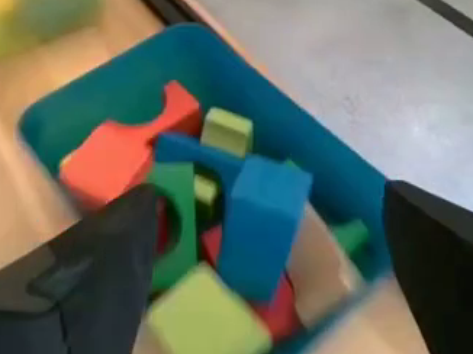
### Specify the displacement of the fingertips to the green block @ <211, 332>, resolved along the gripper's left-right, up-down and forward-back axes. Answer in a sentence.
For the tool tip to get to the green block @ <211, 332>, move it 0.6 inches to the left, 2.8 inches down and 1.5 inches forward.

### how far ahead along the gripper direction is the blue rectangular block @ <266, 203>
Answer in a sentence.
The axial distance from the jaws to the blue rectangular block @ <266, 203> is 2.6 inches.

